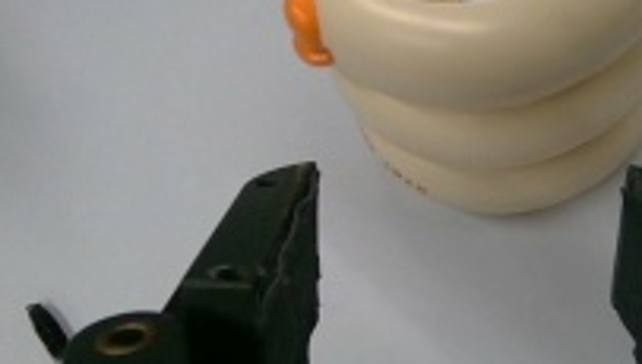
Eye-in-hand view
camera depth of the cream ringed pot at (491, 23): 0.143 m
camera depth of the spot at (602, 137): 0.188 m
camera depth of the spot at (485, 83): 0.152 m
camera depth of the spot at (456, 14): 0.145 m
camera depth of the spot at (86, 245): 0.275 m
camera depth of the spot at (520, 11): 0.141 m
